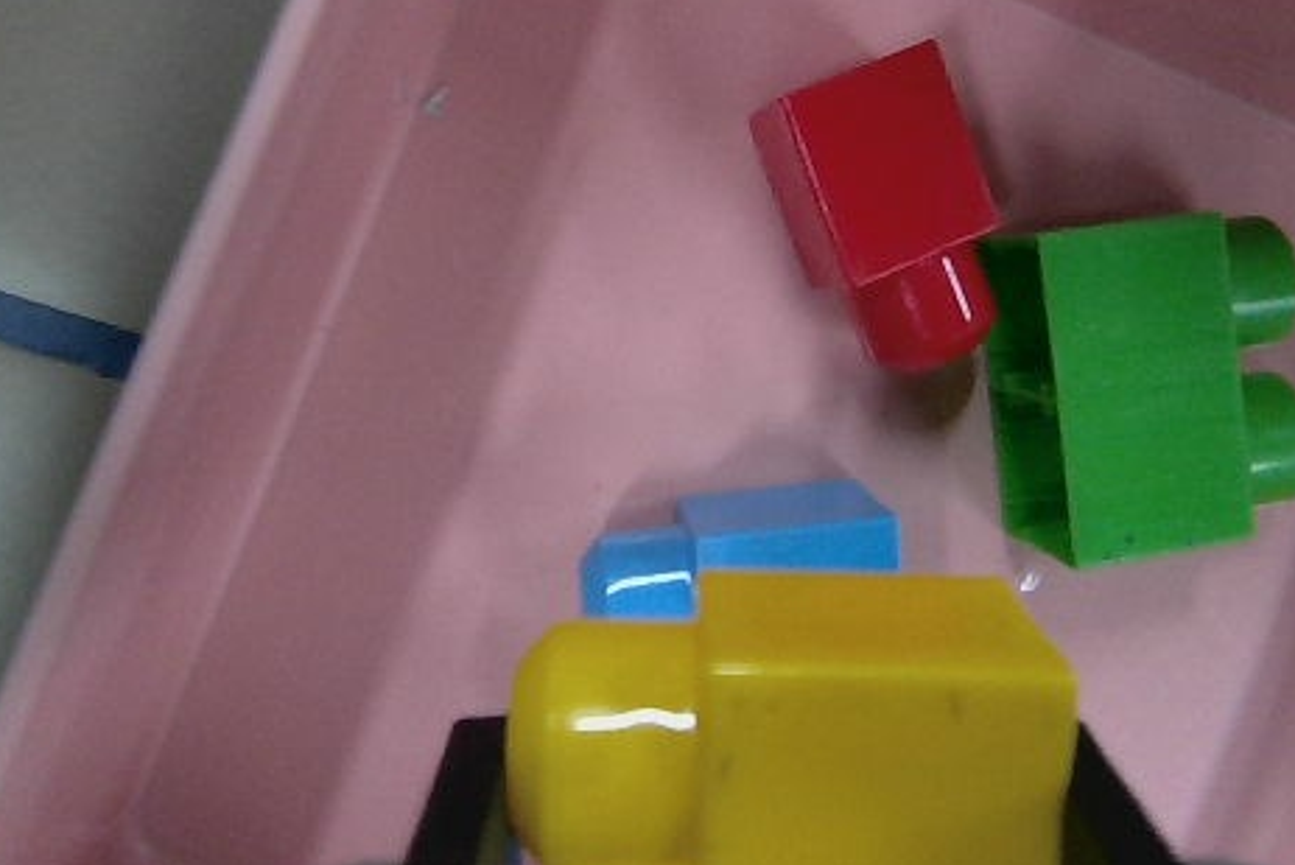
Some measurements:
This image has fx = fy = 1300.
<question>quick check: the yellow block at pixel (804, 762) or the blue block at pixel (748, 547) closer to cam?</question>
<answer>the yellow block</answer>
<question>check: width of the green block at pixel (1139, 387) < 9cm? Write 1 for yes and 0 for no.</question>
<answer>1</answer>
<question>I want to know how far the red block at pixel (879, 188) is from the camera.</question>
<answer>approx. 23.4cm</answer>
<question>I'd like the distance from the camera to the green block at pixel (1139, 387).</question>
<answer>approx. 24.0cm</answer>
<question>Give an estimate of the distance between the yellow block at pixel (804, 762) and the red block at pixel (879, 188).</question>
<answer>approx. 12.8cm</answer>
